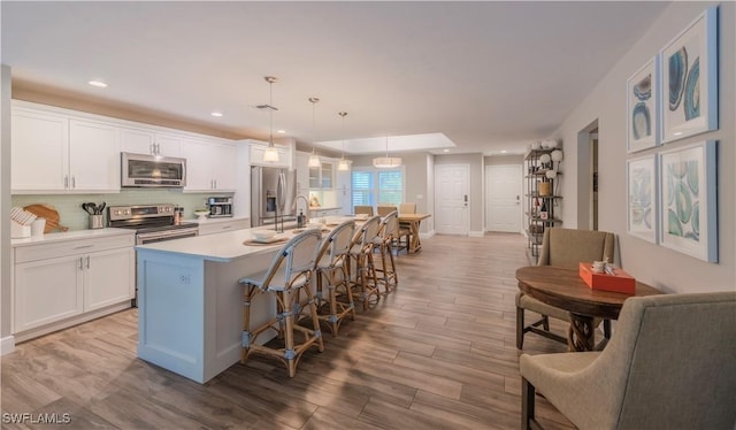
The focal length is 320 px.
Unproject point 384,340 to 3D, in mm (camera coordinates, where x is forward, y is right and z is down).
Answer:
(2793, 147, 1110)

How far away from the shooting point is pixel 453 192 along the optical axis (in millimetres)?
9414

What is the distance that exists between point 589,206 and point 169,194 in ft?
18.6

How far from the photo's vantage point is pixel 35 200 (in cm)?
329

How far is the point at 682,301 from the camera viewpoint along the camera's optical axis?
995mm

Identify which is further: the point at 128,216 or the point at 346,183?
the point at 346,183

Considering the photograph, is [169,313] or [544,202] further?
[544,202]

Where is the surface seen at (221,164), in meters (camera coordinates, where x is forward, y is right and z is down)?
(5.08, -2.35, -0.80)

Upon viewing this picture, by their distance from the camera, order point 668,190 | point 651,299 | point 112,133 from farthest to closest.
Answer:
point 112,133 → point 668,190 → point 651,299

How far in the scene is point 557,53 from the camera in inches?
98.5

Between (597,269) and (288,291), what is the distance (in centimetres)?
198

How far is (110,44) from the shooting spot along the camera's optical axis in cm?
231

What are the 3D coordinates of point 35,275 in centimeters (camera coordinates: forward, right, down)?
(281, -296, 54)

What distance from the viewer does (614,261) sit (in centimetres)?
258

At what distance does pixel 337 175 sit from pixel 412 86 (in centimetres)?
517

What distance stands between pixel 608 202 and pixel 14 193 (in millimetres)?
5452

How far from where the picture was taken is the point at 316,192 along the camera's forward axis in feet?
24.3

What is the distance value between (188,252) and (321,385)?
1.27 metres

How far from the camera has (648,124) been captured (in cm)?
205

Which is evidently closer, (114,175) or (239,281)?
(239,281)

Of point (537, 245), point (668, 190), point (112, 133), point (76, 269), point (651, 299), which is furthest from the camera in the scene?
point (537, 245)

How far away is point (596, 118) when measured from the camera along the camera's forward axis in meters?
3.24

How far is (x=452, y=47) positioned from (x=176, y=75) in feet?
8.03
